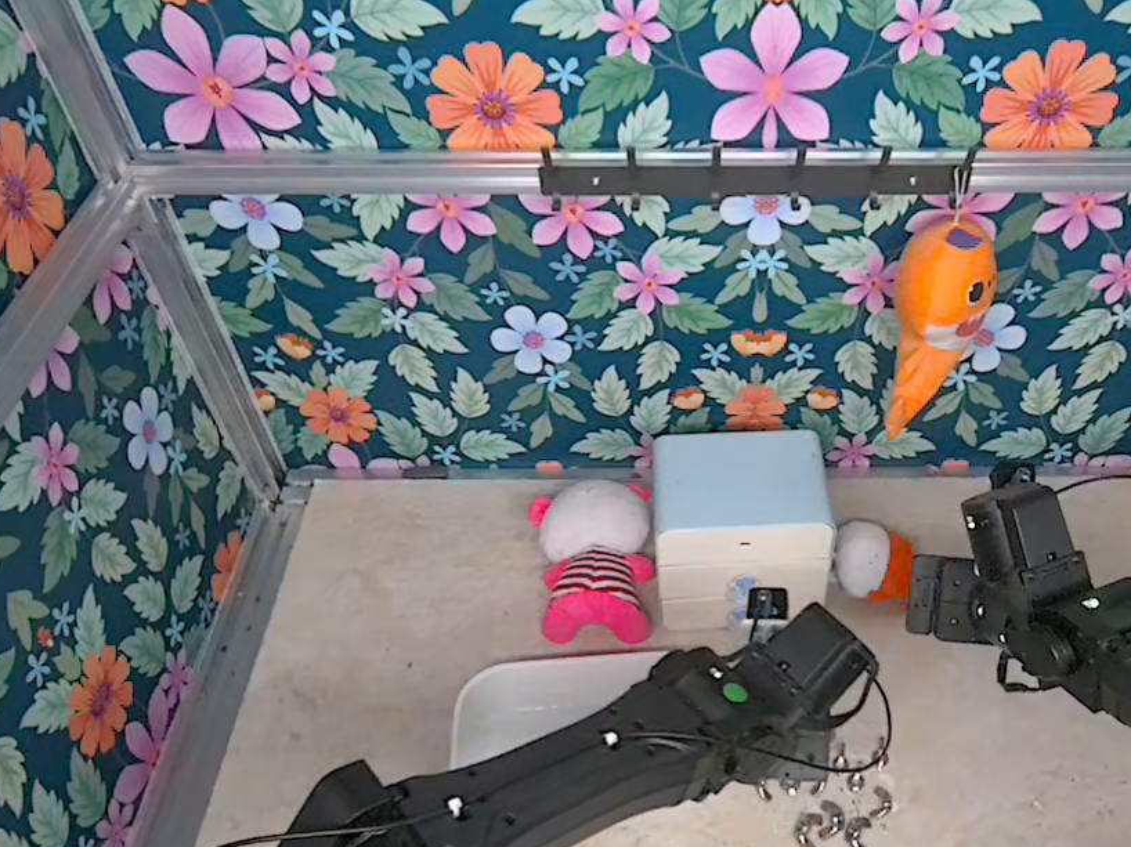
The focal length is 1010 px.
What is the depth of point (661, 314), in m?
1.10
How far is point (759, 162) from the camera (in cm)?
95.7
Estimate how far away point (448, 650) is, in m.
1.05
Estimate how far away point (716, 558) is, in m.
0.98
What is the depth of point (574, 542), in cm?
108.4
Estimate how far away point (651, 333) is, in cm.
111.9
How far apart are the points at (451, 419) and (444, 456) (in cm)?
6.1
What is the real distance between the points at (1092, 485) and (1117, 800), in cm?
35.7
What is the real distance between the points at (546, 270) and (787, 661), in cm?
58.3
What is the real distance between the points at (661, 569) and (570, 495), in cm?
18.3
